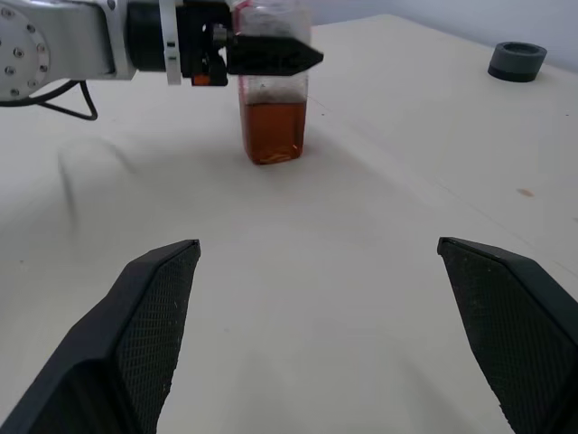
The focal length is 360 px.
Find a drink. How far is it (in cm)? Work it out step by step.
Pixel: (274, 127)
Endpoints: (244, 134), (303, 132)
Size in pixels = sqrt((303 - 244)^2 + (134 - 132)^2) = 59 px
True size: about 5.4 cm
Depth = focal length * true size / size in pixels = 360 * 5.4 / 59 = 32.9 cm
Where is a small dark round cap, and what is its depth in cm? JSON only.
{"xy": [517, 62], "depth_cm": 48.1}
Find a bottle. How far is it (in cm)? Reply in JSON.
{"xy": [272, 101], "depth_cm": 29.9}
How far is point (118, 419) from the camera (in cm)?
6.1
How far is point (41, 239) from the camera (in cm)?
26.9
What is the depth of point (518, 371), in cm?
6.9
